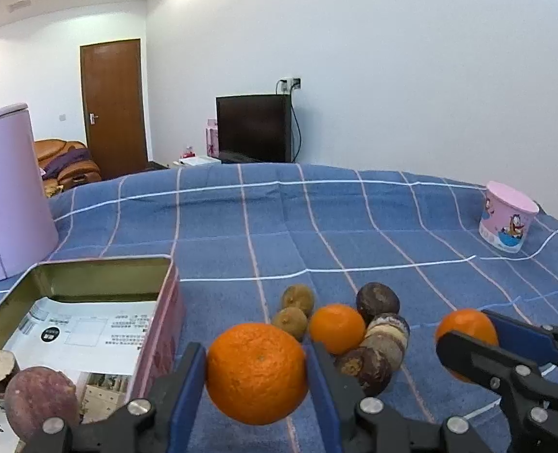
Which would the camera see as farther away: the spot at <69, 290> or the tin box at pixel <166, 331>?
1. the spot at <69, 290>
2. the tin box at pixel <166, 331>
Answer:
1. the spot at <69, 290>
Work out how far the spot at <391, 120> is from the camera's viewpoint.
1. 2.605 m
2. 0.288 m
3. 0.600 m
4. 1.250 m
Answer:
4. 1.250 m
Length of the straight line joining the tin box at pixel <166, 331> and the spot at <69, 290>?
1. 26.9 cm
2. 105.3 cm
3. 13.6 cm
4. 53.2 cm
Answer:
3. 13.6 cm
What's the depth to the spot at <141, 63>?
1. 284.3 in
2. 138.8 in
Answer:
2. 138.8 in
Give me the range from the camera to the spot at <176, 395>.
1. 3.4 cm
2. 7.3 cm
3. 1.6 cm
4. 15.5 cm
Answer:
2. 7.3 cm
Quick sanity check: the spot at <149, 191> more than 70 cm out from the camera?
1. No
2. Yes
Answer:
1. No
